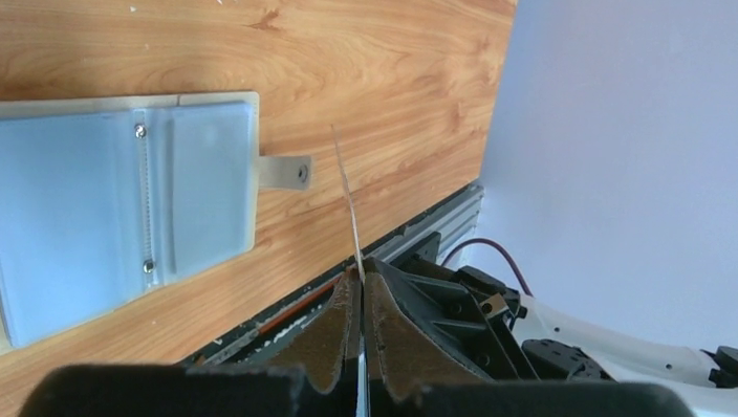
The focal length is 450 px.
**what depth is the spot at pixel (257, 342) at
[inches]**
13.4 inches.

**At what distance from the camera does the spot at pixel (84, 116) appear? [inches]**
7.4 inches.

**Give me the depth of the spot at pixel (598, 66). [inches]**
26.1 inches.

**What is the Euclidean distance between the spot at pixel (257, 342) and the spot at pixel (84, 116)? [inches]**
8.3 inches.

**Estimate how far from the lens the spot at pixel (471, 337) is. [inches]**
9.0 inches.

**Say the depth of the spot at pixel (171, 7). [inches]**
8.4 inches.

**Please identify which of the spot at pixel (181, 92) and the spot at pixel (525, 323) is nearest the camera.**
The spot at pixel (181, 92).

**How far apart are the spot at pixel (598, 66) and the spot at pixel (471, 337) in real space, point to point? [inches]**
22.9 inches.

